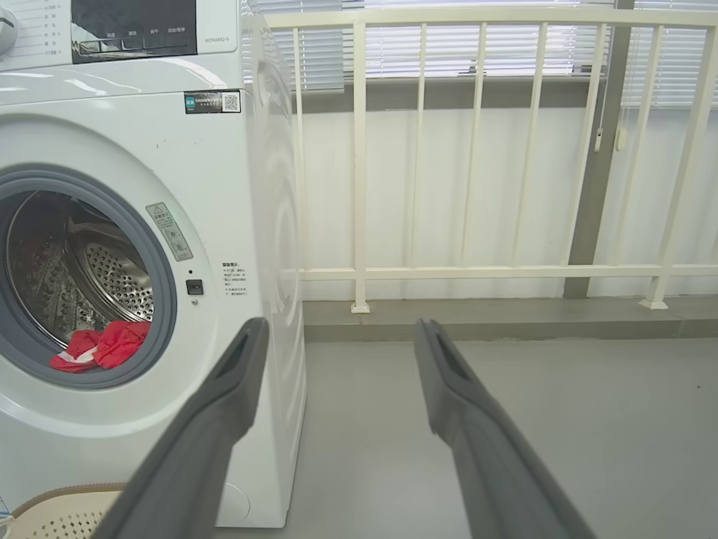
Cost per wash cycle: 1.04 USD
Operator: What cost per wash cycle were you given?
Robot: 1.04 USD
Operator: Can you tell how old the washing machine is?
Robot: No, I can't tell its age.
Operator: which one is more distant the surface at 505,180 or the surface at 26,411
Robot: The surface at 505,180 lies farther out.
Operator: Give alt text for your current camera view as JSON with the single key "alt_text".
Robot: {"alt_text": "Robot gripper facing an open front-loading washer with red cloth inside, next to a white railing and window blinds"}
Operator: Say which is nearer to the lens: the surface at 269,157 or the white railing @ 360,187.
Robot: The surface at 269,157 is nearer.
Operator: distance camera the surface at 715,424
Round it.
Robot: 0.91 metres or so.
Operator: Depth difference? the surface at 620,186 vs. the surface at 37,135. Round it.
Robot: By about 1.07 metres.
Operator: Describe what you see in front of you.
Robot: A white front-loading washing machine with its drum open and red fabric inside stands on a grey floor beside a white railing, with my two gripper fingers in the foreground.
